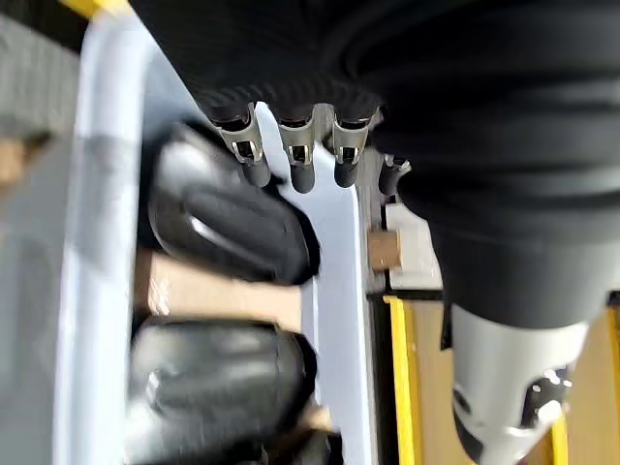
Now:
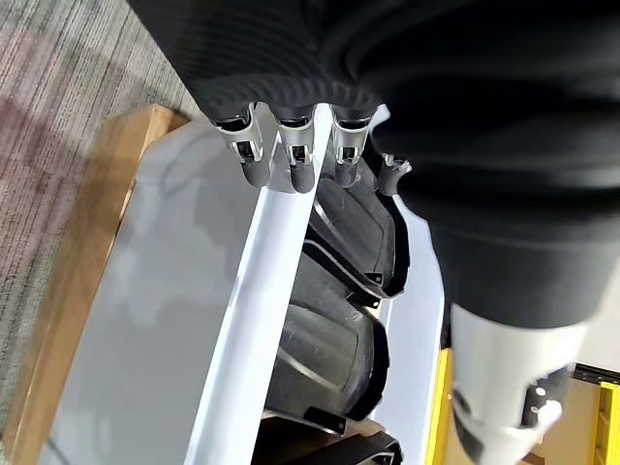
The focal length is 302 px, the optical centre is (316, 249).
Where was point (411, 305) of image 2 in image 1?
[333, 287]
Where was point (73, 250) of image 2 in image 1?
out of view
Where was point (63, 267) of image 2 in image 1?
out of view
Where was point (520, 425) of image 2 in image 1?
on the gripper
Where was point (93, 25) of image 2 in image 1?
out of view
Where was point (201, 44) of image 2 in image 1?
on the gripper
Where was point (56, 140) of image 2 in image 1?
out of view
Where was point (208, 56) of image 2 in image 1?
on the gripper
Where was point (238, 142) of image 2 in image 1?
on the gripper
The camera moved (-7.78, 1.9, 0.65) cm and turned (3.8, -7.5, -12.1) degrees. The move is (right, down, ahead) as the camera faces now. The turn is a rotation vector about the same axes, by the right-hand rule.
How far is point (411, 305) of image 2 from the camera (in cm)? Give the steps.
In image 1: (333, 287)
Lens distortion: small
Without the rotation = (333, 287) rotated by (-3.8, 7.5, 12.1) degrees = (363, 315)
Shift in x = 363 - 411 = -48 px
Pixels from centre = 363 - 316 = 47 px
Depth = (focal length * move right - pixels from centre * move ahead) / shift = (302 * (-7.78) - 47 * 0.65) / (-48) = (-2349.56 - 30.55) / (-48) = -2380.11 / (-48) = 49.6 cm
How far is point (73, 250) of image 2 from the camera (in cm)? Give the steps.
In image 1: out of view, so can't triangulate
Estimated depth: about 44.0 cm
